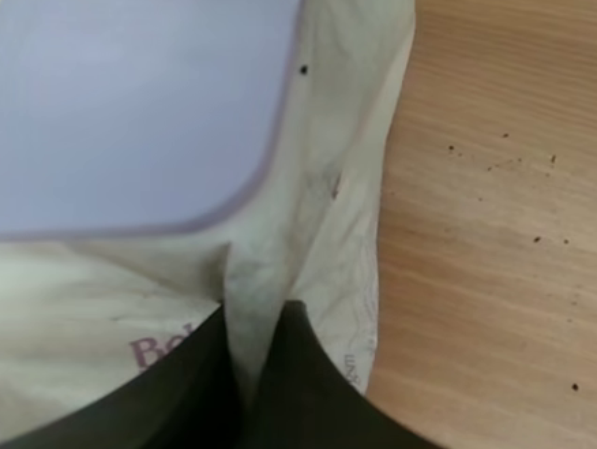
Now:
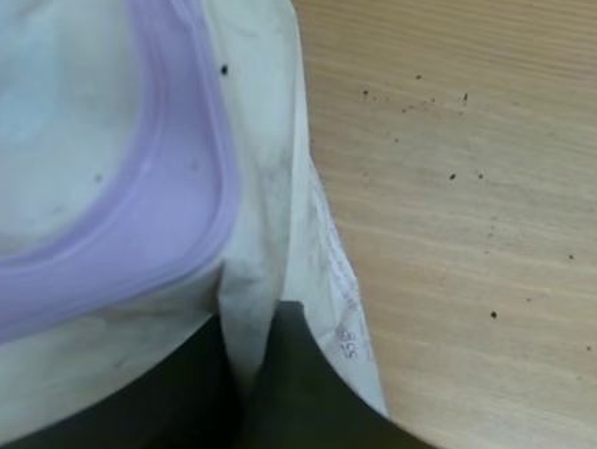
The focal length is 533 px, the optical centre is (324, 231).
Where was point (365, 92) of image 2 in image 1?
[451, 147]
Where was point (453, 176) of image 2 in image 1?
[537, 239]
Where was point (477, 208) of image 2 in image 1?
[561, 274]
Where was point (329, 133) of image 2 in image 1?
[413, 186]
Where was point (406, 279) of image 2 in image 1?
[486, 341]
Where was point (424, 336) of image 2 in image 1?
[501, 403]
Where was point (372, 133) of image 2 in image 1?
[457, 189]
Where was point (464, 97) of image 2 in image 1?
[551, 159]
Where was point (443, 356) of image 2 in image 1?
[521, 426]
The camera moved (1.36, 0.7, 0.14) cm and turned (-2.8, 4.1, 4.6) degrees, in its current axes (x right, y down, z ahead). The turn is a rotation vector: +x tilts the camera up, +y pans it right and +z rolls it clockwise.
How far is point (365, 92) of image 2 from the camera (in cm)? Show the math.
In image 1: (451, 147)
Lens distortion: small
With the camera's turn undone = (451, 147) rotated by (2.8, -4.1, -4.6) degrees = (404, 113)
Shift in x = 404 - 365 = 39 px
Pixels from centre = 404 - 324 = 80 px
Depth = (focal length * move right - pixels from centre * move ahead) / shift = (533 * 1.36 - 80 * 0.14) / 39 = (724.88 - 11.2) / 39 = 713.68 / 39 = 18.3 cm
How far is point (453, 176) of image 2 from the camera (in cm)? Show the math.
In image 1: (537, 239)
Lens distortion: small
With the camera's turn undone = (537, 239) rotated by (2.8, -4.1, -4.6) degrees = (493, 198)
Shift in x = 493 - 453 = 40 px
Pixels from centre = 493 - 324 = 169 px
Depth = (focal length * move right - pixels from centre * move ahead) / shift = (533 * 1.36 - 169 * 0.14) / 40 = (724.88 - 23.66) / 40 = 701.22 / 40 = 17.5 cm
